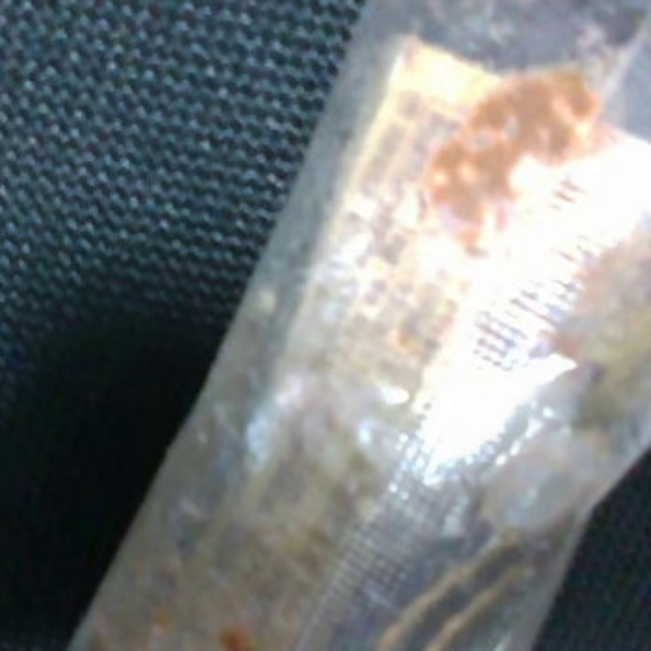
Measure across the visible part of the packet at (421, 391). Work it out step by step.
Actual size: about 3.6 cm
Opposite edges: (239, 309), (616, 479)
Size in pixels = sqrt((616 - 239)^2 + (479 - 309)^2) = 414 px
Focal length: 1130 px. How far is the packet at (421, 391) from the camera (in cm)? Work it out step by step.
Distance = focal length * actual size / size in pixels = 1130 * 3.6 / 414 = 9.8 cm
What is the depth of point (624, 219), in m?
0.090
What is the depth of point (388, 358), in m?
0.096
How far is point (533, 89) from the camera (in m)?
0.090
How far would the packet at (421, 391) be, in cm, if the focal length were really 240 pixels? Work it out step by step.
Distance = focal length * actual size / size in pixels = 240 * 3.6 / 414 = 2.1 cm
